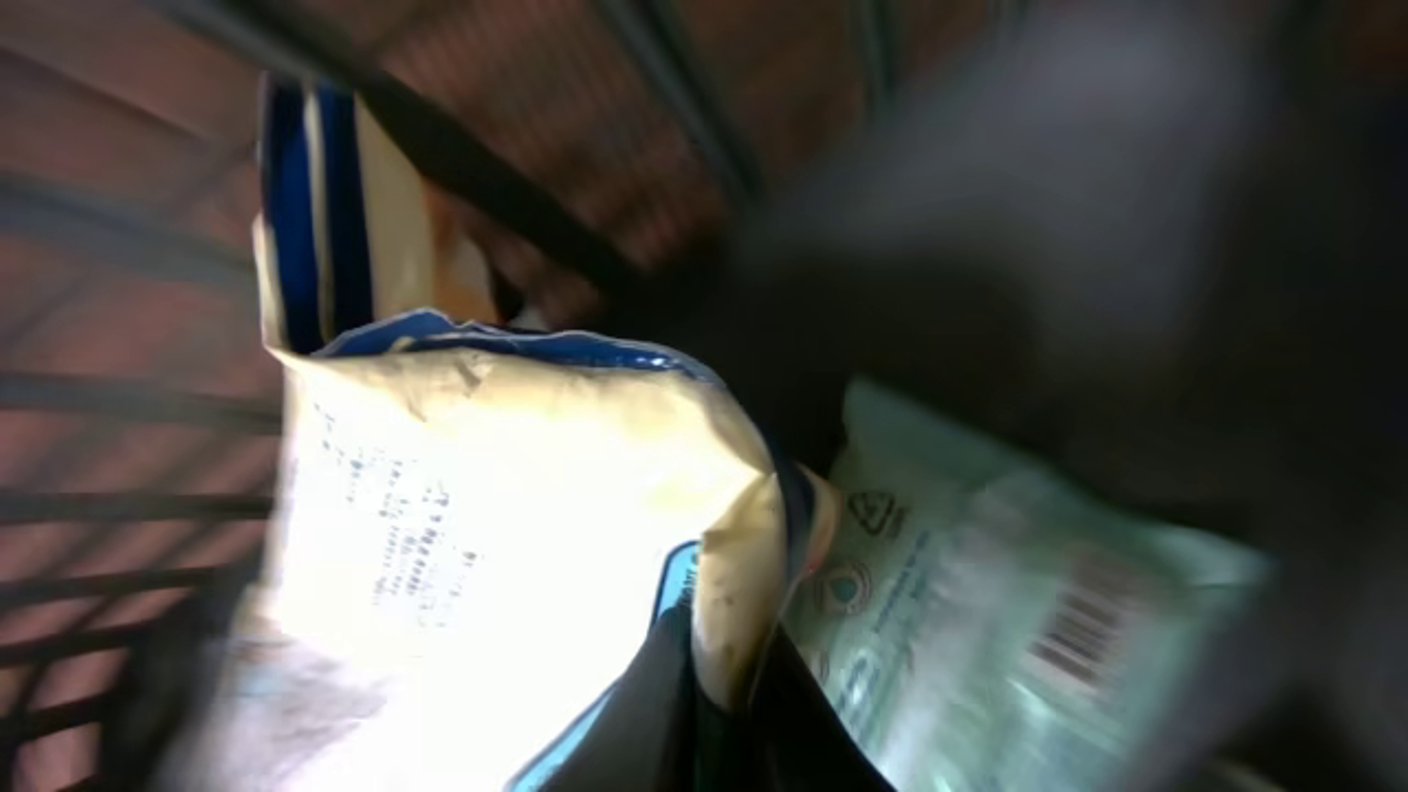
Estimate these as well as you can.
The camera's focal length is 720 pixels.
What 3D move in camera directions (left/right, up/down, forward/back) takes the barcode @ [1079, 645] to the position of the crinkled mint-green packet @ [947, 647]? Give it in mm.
26 millimetres left; 2 millimetres down; 4 millimetres forward

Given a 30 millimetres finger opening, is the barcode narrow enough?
Yes

